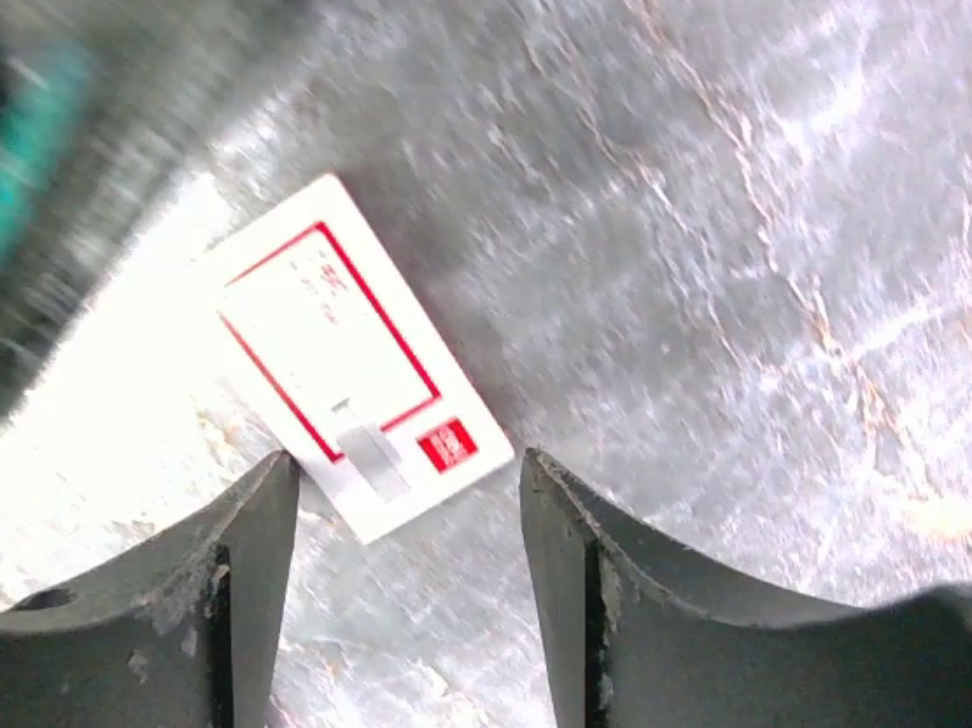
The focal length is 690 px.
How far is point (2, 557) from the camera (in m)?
0.155
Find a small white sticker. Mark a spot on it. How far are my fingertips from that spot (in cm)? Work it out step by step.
Where the fingertips would meet: pixel (406, 468), depth ≈ 14.9 cm
Small white sticker: pixel (340, 361), depth ≈ 14.4 cm
Ahead = object depth − fingertip depth = 14.4 − 14.9 = -0.5 cm
Right of the fingertips ≈ -1.4 cm
Down from the fingertips ≈ -2.3 cm
Distance = √(ahead² + right² + down²) = √((-0.5)² + (-1.4)² + (-2.3)²) = 2.7 cm
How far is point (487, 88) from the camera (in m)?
0.128
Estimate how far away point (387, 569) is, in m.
0.166
